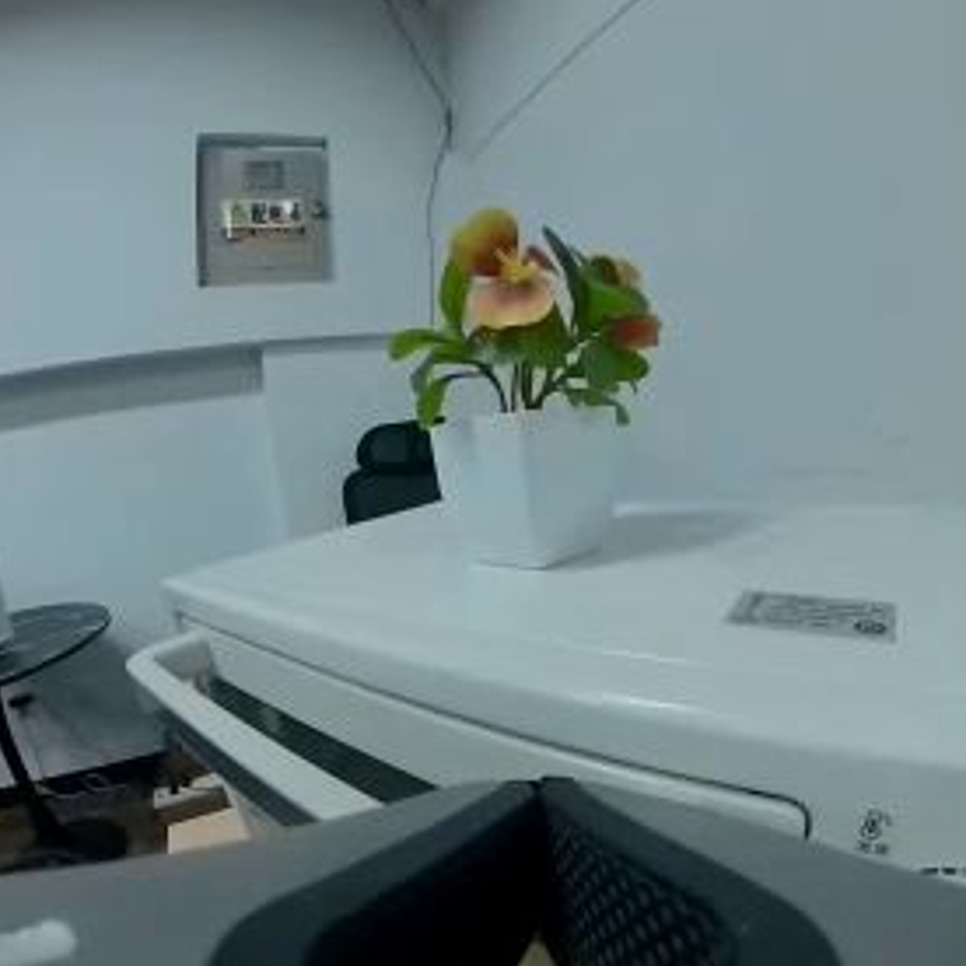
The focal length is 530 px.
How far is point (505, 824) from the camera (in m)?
0.088
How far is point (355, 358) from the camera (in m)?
1.742
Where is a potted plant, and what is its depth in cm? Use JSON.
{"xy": [551, 323], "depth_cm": 20.3}
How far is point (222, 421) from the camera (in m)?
1.594
